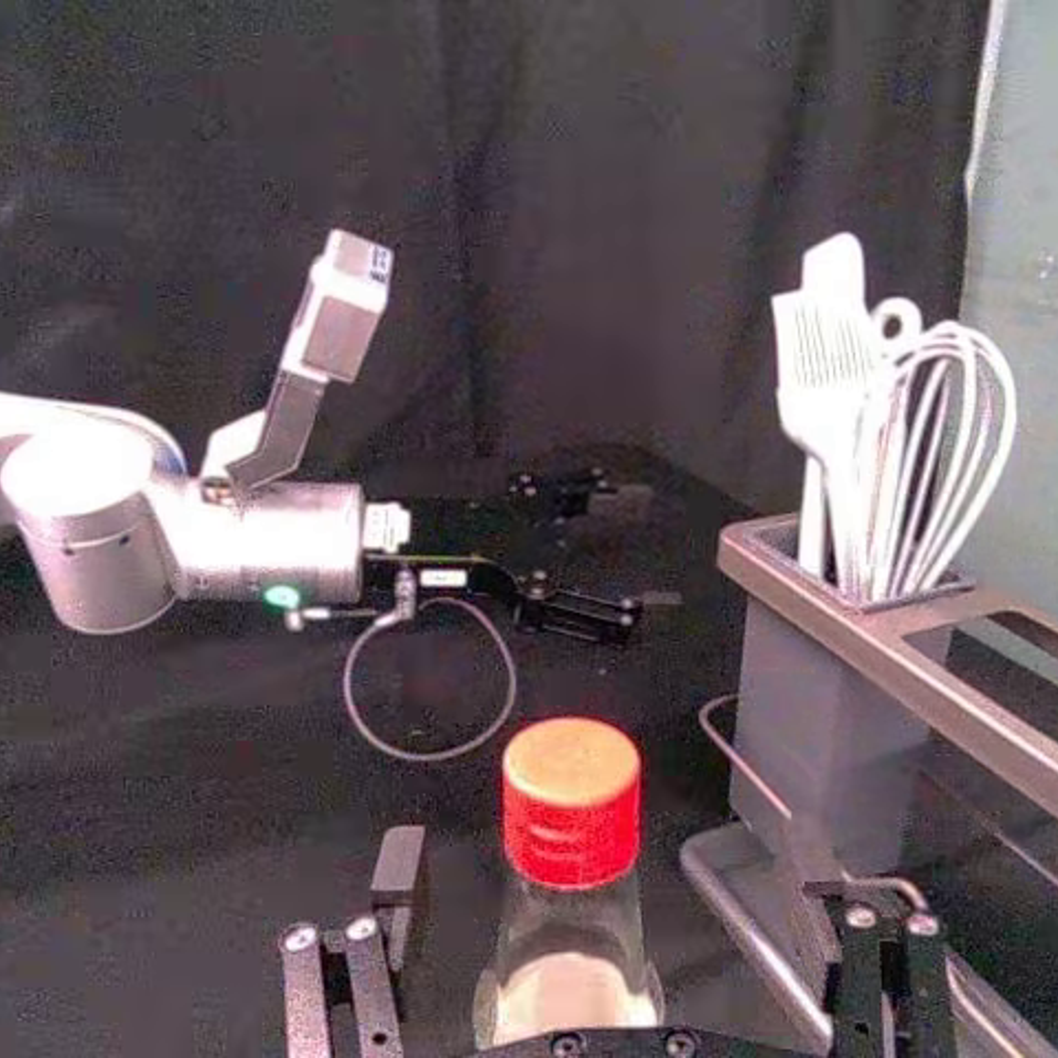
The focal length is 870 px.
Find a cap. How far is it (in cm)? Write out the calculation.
Pixel: (571, 825)
Edge pixels: (571, 717), (571, 889)
Size in the image = 889 - 717 = 172 px
Real size ≈ 3.6 cm
Depth = focal length · real size / size in the image = 870 · 3.6 / 172 = 18.2 cm
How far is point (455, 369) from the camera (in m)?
0.823
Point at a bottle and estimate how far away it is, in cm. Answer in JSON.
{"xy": [571, 968], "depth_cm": 18.1}
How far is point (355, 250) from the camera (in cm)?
31.4
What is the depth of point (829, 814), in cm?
29.8
